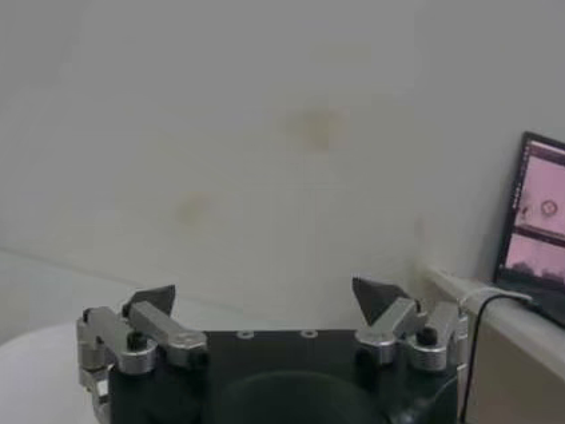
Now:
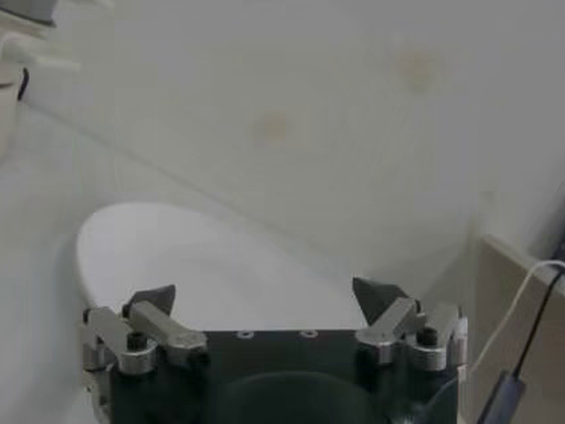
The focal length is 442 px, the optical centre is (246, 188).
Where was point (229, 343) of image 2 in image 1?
on the gripper
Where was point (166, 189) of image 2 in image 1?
[95, 293]
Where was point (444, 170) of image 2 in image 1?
[368, 214]
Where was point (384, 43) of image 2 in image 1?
[279, 110]
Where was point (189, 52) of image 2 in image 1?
[97, 157]
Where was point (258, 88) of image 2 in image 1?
[170, 176]
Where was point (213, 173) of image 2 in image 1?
[145, 264]
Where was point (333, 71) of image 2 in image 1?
[237, 146]
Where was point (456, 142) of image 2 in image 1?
[372, 186]
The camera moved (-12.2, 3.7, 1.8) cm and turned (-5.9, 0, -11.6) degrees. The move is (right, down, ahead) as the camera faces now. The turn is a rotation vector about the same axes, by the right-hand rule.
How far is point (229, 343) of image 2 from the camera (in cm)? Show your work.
Same point in image 1: it moves with the camera, so can't triangulate
Depth by eye ≈ 16.2 cm
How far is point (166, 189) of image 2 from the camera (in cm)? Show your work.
Same point in image 1: (95, 293)
Lens distortion: small
Without the rotation = (95, 293) rotated by (5.9, 0, 11.6) degrees = (84, 214)
Parallax in x = 84 - 166 = -82 px
Pixels from centre = 84 - 246 = -162 px
Depth = (focal length * move right - pixels from centre * move ahead) / parallax = (442 * (-12.2) - (-162) * 1.8) / (-82) = (-5392.4 - (-291.6)) / (-82) = -5100.8 / (-82) = 62.2 cm
